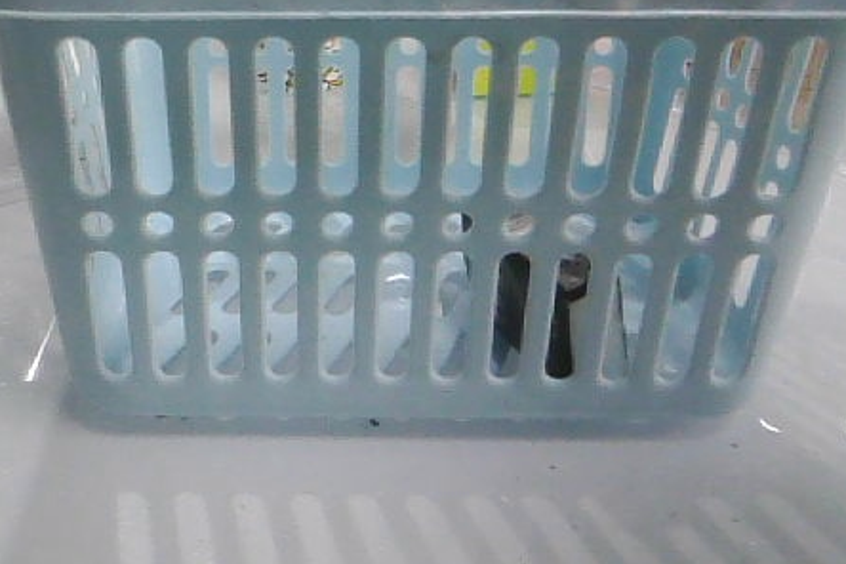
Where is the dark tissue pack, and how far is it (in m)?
(559, 351), 0.327 m
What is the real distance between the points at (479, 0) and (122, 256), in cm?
14.1
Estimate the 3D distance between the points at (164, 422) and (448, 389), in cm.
10.5
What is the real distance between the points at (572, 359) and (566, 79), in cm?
10.6
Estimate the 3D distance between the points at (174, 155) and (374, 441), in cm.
13.3
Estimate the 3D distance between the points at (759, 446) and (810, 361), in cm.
6.3
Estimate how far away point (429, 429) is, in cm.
34.4
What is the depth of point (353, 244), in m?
0.300
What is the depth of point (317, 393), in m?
0.327
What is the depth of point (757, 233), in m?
0.298
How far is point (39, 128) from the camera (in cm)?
28.7
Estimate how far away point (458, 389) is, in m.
0.326
